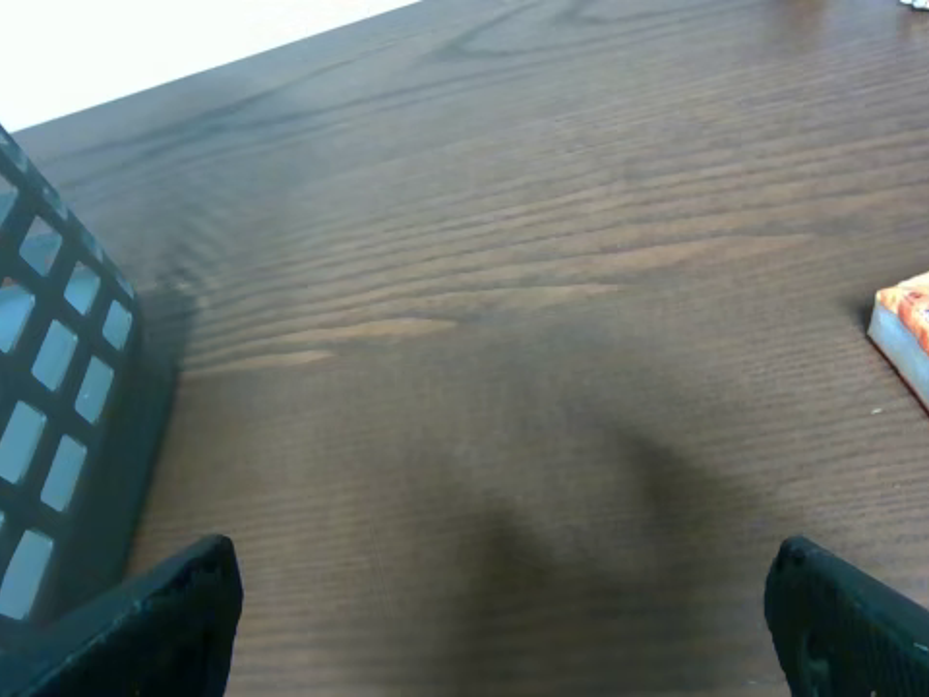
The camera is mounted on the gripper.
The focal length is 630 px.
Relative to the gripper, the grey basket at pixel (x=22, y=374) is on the left.
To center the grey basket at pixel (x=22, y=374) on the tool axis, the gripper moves 160 millimetres to the left and 28 millimetres down.
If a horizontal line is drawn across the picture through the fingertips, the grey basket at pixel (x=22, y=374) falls above it.
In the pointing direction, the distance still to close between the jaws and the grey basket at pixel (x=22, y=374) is 114 millimetres.
